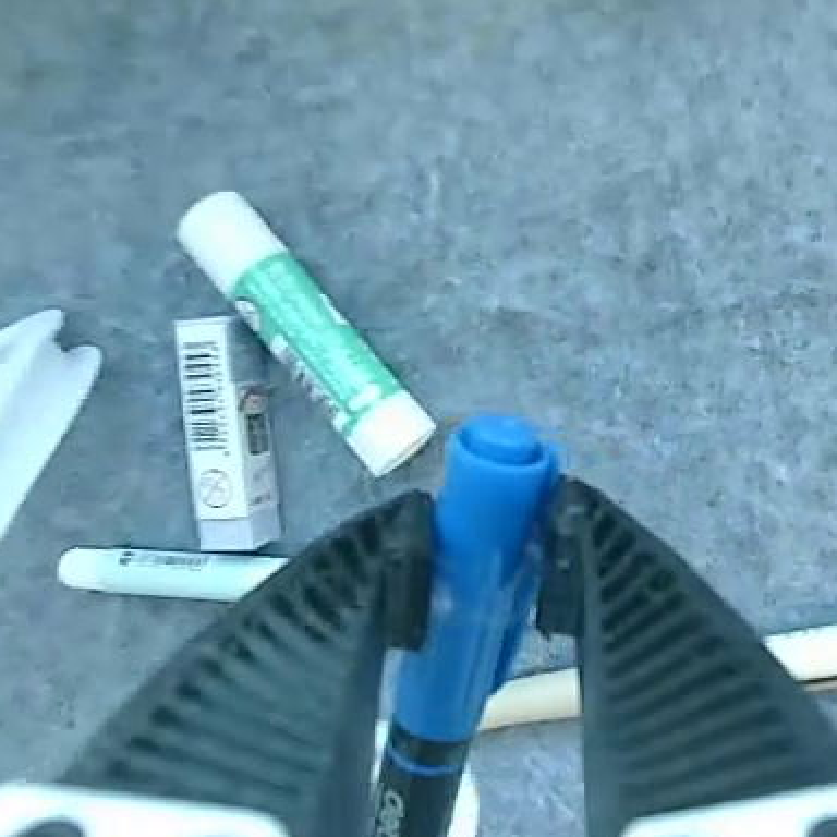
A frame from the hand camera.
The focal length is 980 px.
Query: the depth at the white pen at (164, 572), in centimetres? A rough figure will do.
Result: around 27 centimetres
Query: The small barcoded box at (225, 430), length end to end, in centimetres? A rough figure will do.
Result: around 6 centimetres
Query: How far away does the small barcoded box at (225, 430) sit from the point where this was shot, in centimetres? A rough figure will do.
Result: around 25 centimetres
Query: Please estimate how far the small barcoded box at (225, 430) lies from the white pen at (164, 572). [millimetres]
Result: around 48 millimetres
